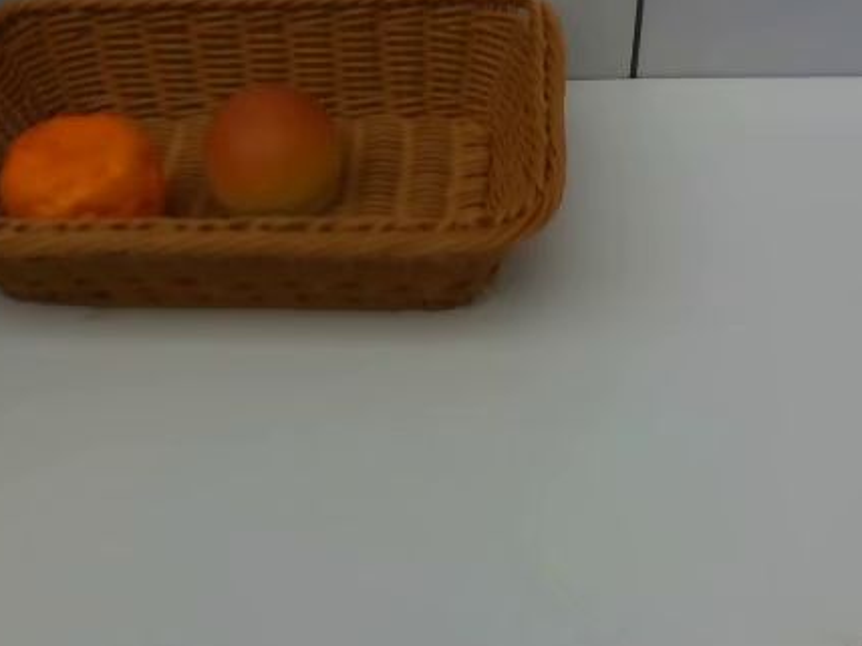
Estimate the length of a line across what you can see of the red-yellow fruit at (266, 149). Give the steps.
Real size ≈ 6.4 cm
Edge pixels: (206, 149), (343, 149)
Size in pixels = 343 − 206 = 137 px
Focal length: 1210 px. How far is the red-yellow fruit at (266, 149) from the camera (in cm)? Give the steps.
Distance = focal length × real size / size in pixels = 1210 × 6.4 / 137 = 56.5 cm
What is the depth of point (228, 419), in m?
0.52
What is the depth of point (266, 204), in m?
0.56
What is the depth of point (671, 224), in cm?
57.9
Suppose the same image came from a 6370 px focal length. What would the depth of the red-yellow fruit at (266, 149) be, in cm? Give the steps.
Distance = focal length × real size / size in pixels = 6370 × 6.4 / 137 = 297.6 cm
